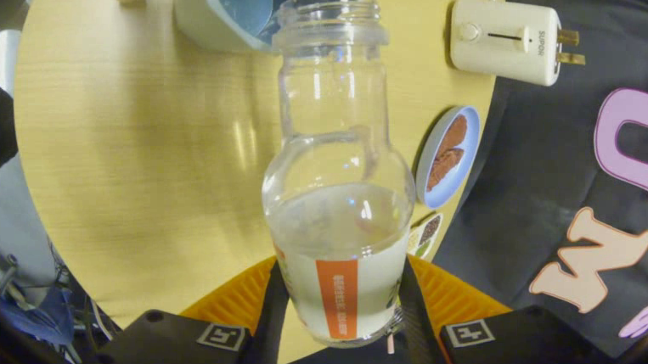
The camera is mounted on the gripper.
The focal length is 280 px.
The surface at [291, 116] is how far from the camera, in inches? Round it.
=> approx. 4 in
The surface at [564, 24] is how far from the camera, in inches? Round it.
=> approx. 17 in
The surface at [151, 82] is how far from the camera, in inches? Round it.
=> approx. 7 in
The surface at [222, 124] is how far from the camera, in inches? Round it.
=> approx. 9 in
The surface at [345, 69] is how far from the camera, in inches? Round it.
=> approx. 3 in
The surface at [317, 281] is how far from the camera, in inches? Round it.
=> approx. 4 in
